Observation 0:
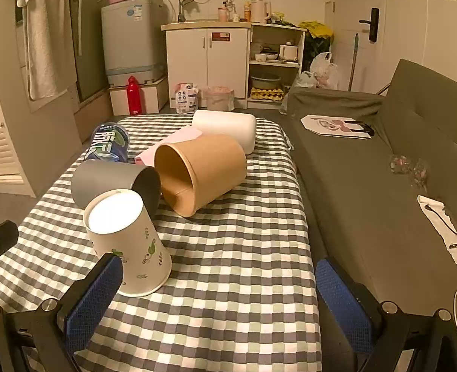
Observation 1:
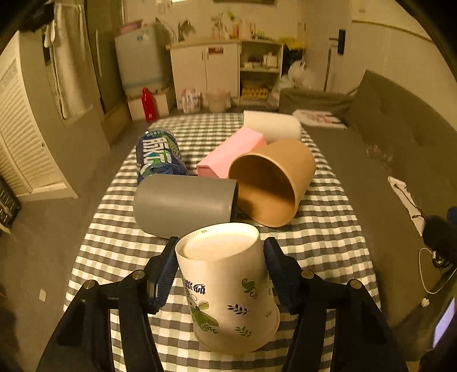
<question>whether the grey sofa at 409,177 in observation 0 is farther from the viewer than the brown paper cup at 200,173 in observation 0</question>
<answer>Yep.</answer>
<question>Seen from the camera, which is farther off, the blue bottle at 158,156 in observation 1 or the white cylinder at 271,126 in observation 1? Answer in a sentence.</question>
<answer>In terms of distance to the camera, between the blue bottle at 158,156 in observation 1 and the white cylinder at 271,126 in observation 1 the larger belongs to the white cylinder.</answer>
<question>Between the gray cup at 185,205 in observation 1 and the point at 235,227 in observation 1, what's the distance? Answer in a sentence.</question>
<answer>A string stretched from the gray cup at 185,205 in observation 1 to the point at 235,227 in observation 1 would measure 6 cm.</answer>
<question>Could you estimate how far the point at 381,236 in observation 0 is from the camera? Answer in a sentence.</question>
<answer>The distance between the camera and the point at 381,236 in observation 0 comes out to 52 cm.</answer>
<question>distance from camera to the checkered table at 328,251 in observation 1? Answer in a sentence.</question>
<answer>The checkered table at 328,251 in observation 1 sits 17 cm from the camera.</answer>
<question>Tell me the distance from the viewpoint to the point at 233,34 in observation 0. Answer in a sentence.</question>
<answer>Looking through the camera, the point at 233,34 in observation 0 is about 165 cm away.</answer>
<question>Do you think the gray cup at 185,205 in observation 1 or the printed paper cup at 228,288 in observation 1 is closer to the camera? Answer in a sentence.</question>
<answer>Measured from the camera, the closer of the gray cup at 185,205 in observation 1 and the printed paper cup at 228,288 in observation 1 is the printed paper cup.</answer>
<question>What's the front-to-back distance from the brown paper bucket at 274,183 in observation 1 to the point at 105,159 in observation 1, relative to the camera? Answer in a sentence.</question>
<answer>The extra depth of the point at 105,159 in observation 1 over the brown paper bucket at 274,183 in observation 1 is 99 cm.</answer>
